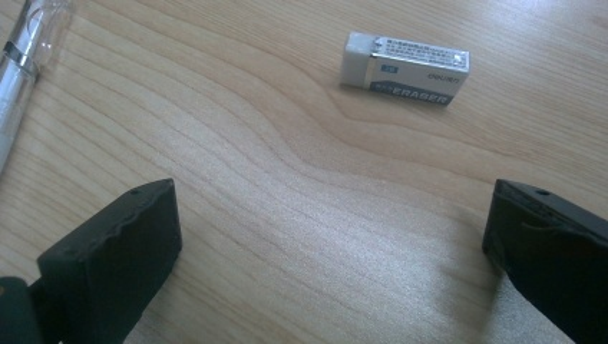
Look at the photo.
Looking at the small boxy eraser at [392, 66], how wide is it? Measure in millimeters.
Something like 19 millimeters.
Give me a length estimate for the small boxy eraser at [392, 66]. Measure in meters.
Approximately 0.043 meters.
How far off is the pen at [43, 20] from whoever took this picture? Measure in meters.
Close to 0.134 meters.
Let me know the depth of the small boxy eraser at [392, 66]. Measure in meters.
I'd say 0.109 meters.
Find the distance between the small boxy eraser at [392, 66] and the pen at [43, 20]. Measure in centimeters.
The distance is about 14.9 centimeters.
